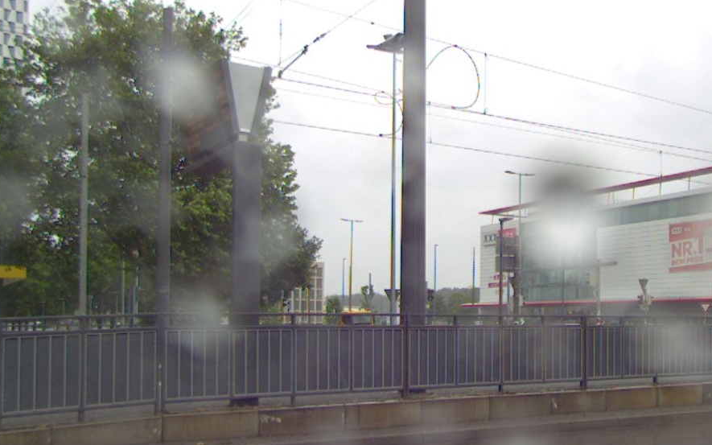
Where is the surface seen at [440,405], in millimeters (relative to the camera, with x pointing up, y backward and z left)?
(-2072, -9179, -1006)

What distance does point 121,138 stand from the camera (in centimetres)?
3675

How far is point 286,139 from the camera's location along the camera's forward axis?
4051 cm

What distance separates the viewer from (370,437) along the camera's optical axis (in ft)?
26.9

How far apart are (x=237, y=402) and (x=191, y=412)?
0.49 m

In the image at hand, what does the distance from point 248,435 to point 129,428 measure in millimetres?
1158

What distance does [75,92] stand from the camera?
775cm

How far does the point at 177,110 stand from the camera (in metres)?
9.93

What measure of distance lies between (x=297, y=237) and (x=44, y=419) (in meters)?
53.1

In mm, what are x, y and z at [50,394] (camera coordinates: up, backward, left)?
(-1524, -7291, 2798)

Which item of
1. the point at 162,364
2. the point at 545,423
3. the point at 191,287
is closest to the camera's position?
the point at 162,364

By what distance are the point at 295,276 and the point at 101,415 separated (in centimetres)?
5299

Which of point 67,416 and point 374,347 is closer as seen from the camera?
point 67,416

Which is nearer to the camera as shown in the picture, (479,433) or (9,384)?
(9,384)

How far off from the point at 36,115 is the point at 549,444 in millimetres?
34757

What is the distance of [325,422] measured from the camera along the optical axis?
332 inches

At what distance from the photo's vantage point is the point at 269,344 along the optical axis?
8.42 metres

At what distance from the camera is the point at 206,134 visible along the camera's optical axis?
9.19 meters

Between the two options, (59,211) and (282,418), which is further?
(59,211)

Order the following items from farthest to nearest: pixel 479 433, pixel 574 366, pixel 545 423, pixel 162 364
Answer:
pixel 574 366, pixel 545 423, pixel 479 433, pixel 162 364

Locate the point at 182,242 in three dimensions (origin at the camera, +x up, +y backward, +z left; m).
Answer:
(-0.92, -36.15, 7.77)

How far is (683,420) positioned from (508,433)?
2926mm

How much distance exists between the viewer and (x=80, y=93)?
25.5 feet
